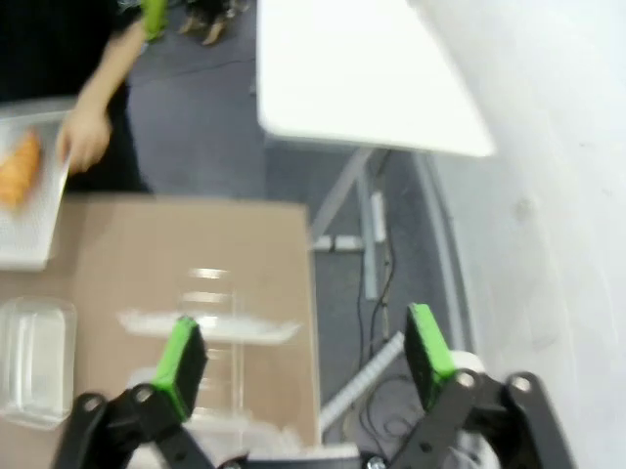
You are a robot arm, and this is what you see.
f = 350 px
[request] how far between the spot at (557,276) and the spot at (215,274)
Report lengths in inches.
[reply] 45.4
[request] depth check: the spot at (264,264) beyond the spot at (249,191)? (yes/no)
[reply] No
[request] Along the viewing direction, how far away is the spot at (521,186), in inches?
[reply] 49.0
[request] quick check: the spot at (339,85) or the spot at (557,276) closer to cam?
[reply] spot at (339,85)
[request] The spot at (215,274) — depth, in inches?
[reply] 21.7
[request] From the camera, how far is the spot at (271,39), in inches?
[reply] 31.7
